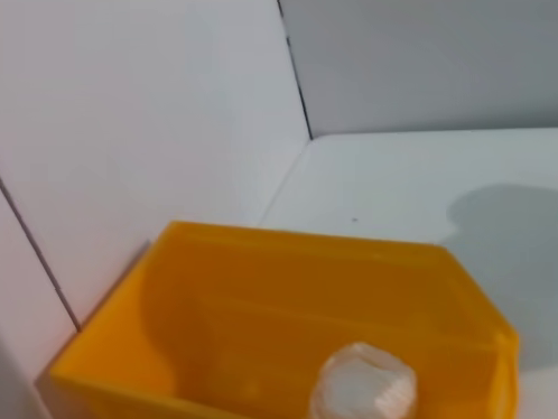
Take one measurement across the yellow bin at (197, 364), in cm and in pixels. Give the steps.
Physical size: about 24.6 cm
Opposite edges: (70, 345), (517, 345)
Apparent size = 517 - 70 = 447 px
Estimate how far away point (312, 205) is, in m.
0.634
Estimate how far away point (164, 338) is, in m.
0.450
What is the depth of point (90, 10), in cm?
43.2
